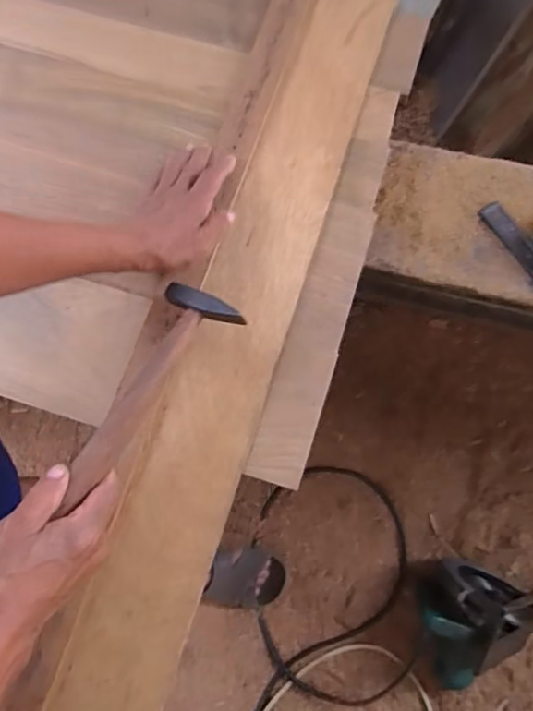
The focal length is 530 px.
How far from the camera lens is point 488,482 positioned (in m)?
1.15

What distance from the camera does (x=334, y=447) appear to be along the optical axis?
120.2cm

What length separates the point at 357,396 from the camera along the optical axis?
1.22 m

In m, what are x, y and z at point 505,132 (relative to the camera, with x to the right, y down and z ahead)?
(0.474, -0.441, 1.021)

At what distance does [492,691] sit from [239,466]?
35.78 inches

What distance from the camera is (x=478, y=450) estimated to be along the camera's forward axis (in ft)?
3.79

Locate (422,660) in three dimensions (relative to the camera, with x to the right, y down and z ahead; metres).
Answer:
(0.302, 0.585, 1.043)

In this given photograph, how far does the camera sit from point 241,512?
46.21 inches

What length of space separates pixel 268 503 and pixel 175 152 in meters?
0.81

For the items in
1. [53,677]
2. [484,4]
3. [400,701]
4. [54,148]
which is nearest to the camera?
[53,677]

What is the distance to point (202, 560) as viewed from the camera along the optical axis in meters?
0.51

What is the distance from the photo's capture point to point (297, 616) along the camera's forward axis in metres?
1.11

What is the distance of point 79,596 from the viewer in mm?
510

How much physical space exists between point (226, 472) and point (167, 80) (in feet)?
1.52

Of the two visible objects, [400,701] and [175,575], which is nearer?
[175,575]

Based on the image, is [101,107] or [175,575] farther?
[101,107]

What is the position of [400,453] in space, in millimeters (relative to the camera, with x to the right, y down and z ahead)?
(297, 215, 1179)

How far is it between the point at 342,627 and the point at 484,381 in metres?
0.59

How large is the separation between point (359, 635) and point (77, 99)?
1069mm

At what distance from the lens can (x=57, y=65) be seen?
64.3 cm

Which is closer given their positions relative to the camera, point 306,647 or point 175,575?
point 175,575

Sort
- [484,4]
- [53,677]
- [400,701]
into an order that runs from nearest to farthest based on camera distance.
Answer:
[53,677] < [484,4] < [400,701]

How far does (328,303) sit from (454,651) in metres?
0.79
